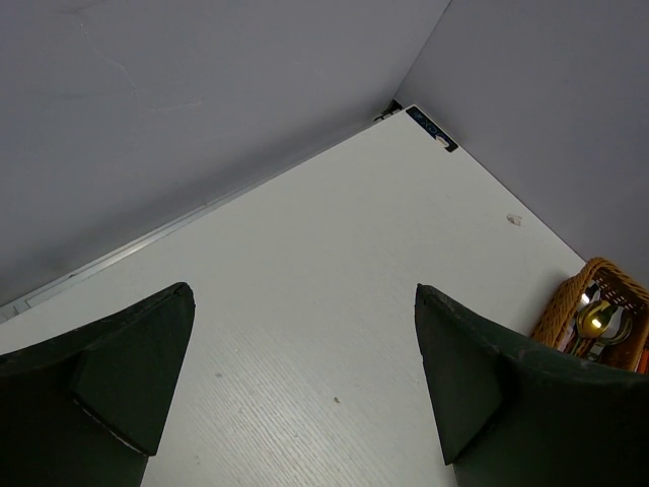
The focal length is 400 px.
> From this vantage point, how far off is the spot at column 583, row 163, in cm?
Roughly 58.7 cm from the viewpoint.
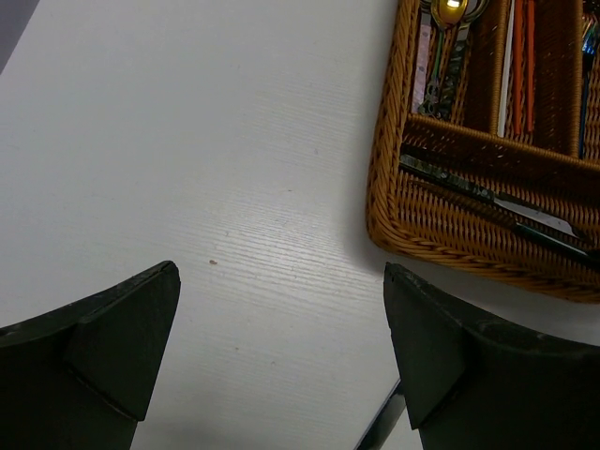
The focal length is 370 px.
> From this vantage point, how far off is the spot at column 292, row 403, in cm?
Roughly 31.5 cm from the viewpoint.
